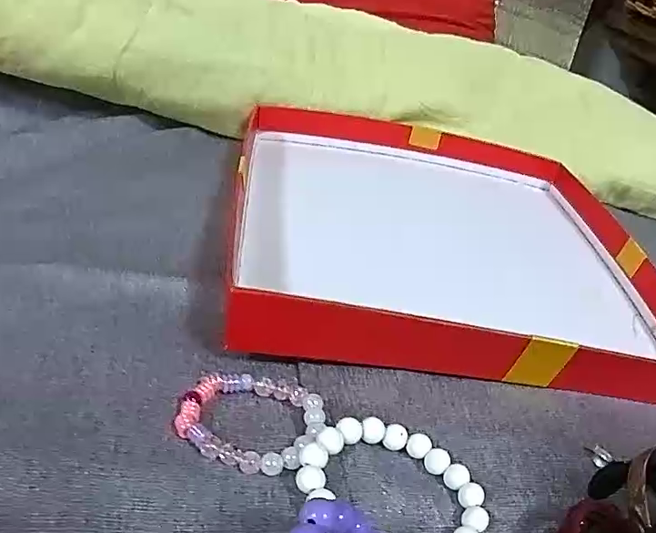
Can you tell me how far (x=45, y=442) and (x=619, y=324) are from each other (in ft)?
1.014

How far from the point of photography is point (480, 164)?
463 millimetres

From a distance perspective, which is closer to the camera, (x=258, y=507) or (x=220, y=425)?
(x=258, y=507)

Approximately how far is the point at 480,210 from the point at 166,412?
277 millimetres

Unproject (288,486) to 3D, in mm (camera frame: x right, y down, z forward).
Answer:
(-13, 72, 173)

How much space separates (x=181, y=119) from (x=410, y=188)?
0.610 feet

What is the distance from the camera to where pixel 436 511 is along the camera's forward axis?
0.574 feet

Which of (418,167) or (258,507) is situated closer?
(258,507)

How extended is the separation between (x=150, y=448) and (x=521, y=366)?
6.28 inches

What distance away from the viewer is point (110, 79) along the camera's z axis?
0.391m

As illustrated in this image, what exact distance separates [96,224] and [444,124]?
310 millimetres

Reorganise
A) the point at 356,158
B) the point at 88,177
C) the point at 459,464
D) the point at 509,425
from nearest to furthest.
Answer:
1. the point at 459,464
2. the point at 509,425
3. the point at 88,177
4. the point at 356,158

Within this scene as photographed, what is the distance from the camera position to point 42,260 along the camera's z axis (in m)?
0.257

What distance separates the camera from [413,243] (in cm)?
32.3

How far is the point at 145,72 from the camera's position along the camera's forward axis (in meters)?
0.392

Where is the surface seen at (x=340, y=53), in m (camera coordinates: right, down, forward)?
(0.013, -0.186, 0.459)

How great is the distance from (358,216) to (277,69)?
6.27 inches

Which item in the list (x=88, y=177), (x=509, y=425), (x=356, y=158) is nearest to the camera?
(x=509, y=425)

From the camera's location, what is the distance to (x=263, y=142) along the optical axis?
1.387 feet

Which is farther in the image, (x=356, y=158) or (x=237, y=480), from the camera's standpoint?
(x=356, y=158)

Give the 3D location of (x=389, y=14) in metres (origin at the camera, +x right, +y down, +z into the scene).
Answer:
(0.105, -0.428, 0.865)

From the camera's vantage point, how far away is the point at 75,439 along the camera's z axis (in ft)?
0.561

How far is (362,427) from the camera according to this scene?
19.3 cm
